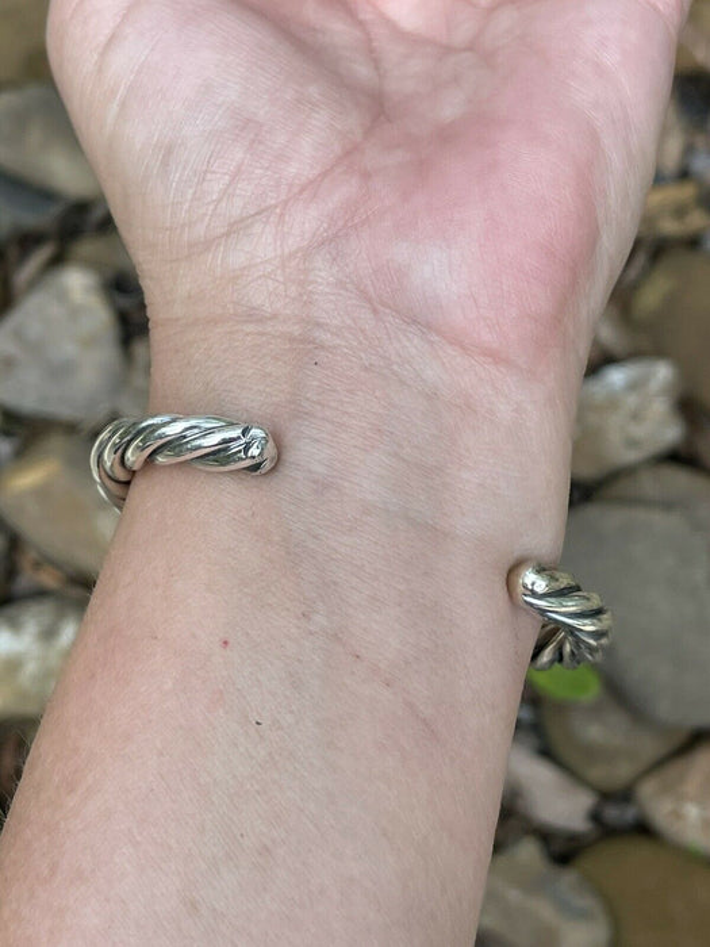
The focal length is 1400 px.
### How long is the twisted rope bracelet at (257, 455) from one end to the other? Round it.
About 8 cm.

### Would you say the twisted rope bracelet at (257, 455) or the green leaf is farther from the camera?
The green leaf.

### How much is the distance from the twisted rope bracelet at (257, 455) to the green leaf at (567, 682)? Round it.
About 16 cm.

